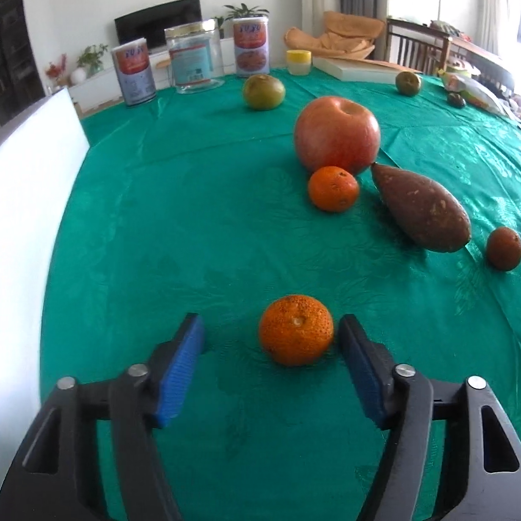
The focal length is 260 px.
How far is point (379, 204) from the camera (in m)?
0.178
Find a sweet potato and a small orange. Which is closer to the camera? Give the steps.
Sweet potato: pixel (421, 206), depth ≈ 13.0 cm
Small orange: pixel (294, 326), depth ≈ 10.1 cm
Compare the depths: 10.1 < 13.0
Closer: small orange
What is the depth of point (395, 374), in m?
0.070
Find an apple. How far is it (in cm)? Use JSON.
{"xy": [334, 130], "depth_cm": 16.1}
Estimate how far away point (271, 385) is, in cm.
10.9
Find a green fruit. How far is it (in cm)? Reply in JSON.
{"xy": [264, 92], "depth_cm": 26.5}
